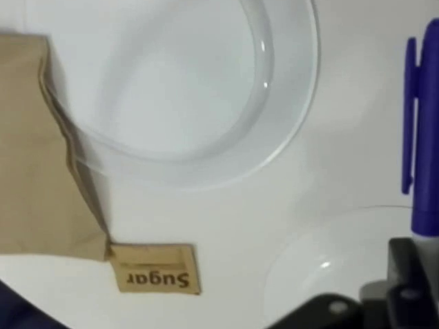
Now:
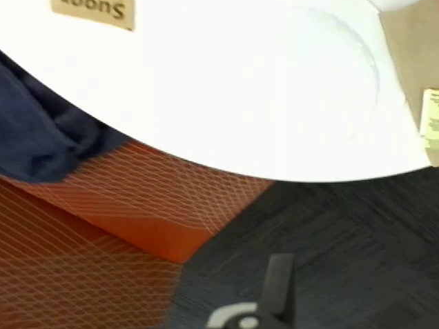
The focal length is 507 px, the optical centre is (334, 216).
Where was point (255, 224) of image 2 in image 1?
out of view
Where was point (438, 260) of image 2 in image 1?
out of view
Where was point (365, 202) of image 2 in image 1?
out of view
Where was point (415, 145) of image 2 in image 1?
out of view
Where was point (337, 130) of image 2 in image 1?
out of view
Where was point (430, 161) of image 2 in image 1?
out of view
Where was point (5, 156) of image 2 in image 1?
out of view
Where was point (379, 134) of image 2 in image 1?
out of view
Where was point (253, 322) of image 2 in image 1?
on the gripper
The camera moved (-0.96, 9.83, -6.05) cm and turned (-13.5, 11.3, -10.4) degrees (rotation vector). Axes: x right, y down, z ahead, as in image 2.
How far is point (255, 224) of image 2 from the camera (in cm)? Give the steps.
Match in image 1: out of view, so can't triangulate
Depth by eye ≈ 174.1 cm
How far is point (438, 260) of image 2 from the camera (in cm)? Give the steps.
Match in image 1: out of view, so can't triangulate
Depth by eye ≈ 181.5 cm
